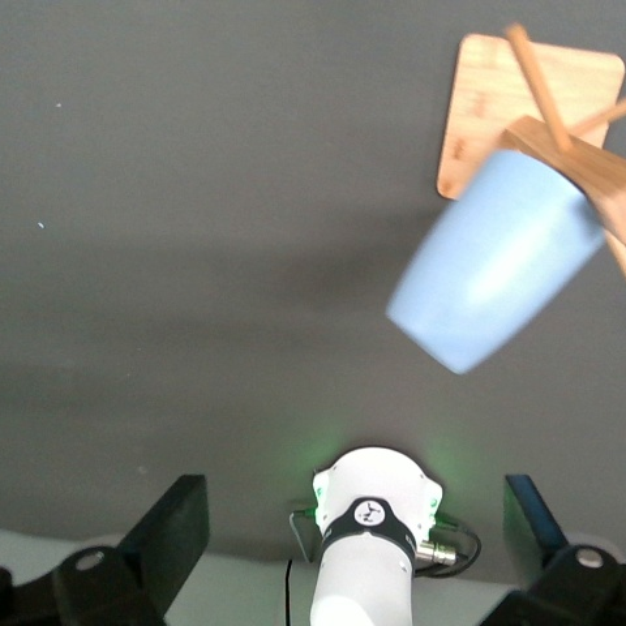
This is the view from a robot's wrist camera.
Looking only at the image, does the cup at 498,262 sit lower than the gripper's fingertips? No.
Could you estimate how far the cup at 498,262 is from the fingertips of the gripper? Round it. 14 centimetres from the fingertips.
